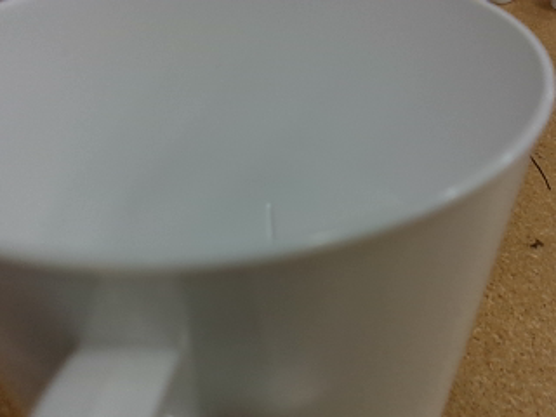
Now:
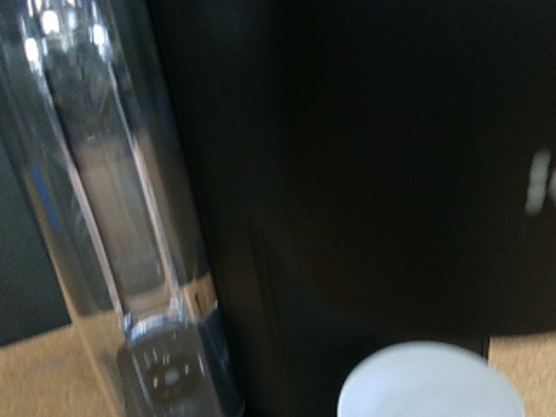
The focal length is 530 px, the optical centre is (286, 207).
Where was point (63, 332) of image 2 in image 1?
out of view
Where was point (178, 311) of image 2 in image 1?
out of view
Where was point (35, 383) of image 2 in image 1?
out of view
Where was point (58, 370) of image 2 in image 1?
out of view
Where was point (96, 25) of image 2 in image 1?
out of view
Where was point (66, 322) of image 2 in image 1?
out of view
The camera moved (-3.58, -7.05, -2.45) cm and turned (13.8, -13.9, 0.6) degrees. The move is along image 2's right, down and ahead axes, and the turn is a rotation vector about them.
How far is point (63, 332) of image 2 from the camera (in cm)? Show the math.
Same point in image 1: out of view, so can't triangulate
Estimated depth ≈ 47.9 cm
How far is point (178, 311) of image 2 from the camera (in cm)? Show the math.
Same point in image 1: out of view, so can't triangulate
Estimated depth ≈ 23.6 cm
